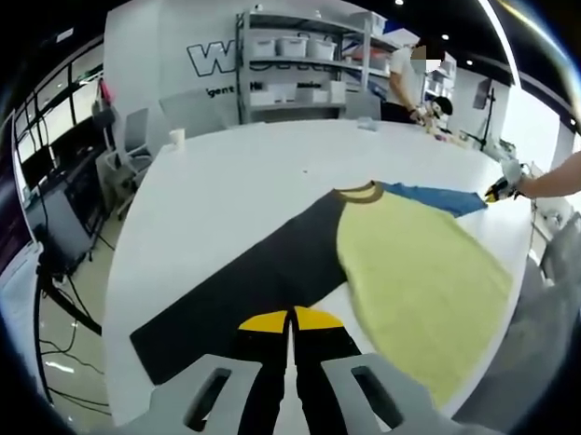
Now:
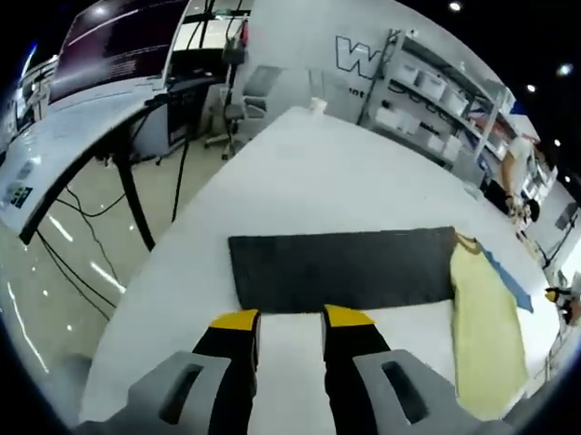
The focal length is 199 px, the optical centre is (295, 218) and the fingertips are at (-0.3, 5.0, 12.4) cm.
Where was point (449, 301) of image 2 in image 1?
[345, 284]
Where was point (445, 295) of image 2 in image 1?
[338, 281]
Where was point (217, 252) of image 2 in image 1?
[129, 352]
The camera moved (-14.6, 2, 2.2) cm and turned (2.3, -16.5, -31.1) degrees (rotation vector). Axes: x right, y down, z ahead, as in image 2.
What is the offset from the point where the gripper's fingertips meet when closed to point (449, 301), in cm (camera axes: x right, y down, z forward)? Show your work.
In image 1: (345, 284)
Lens distortion: too large to triangulate
Estimated depth ~ 20.7 cm
Right of the camera ~ 22.9 cm
Down from the camera ~ 12.3 cm
From the fingertips = (right, down, depth) - fingertips = (22.9, 12.3, 20.7) - (-0.3, 5.0, 12.4) = (23.2, 7.3, 8.3) cm
Would closing now pinch that exact spot? no
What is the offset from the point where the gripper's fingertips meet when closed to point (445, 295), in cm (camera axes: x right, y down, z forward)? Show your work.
In image 1: (338, 281)
Lens distortion: too large to triangulate
Estimated depth ~ 21.1 cm
Right of the camera ~ 21.9 cm
Down from the camera ~ 11.3 cm
From the fingertips = (right, down, depth) - fingertips = (21.9, 11.3, 21.1) - (-0.3, 5.0, 12.4) = (22.2, 6.3, 8.7) cm
Would closing now pinch that exact spot? no
